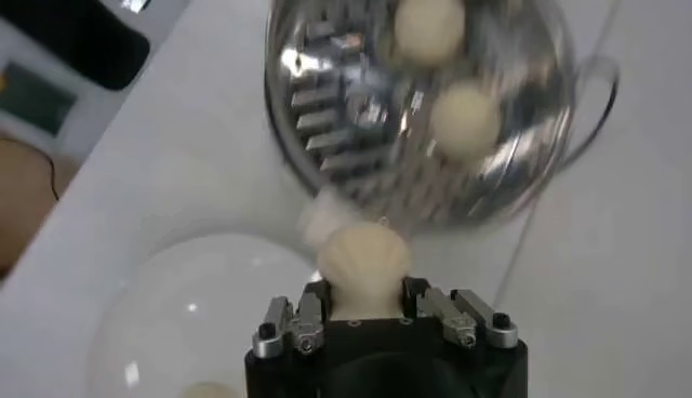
Q1. What depth would a depth sensor at the camera report for the steamer at (324, 120), in inches? A rough figure will do.
A1. roughly 14 inches

Q2. Depth check: which is nearer the camera, the surface at (184, 281) or the surface at (36, 93)?
A2. the surface at (184, 281)

Q3. Where along the depth axis is the surface at (657, 237), counting from the camera, in inches? A rough figure will do.
A3. roughly 24 inches

Q4. which is nearer, the surface at (510, 186) or the surface at (188, 48)
A4. the surface at (510, 186)

Q5. Say the depth of the surface at (476, 236). (Unit: inches) A rough figure will do.
A5. roughly 22 inches

Q6. What's the straight distance from the steamer at (324, 120) over to the surface at (184, 281), in inches? A rough figure will do.
A6. roughly 11 inches

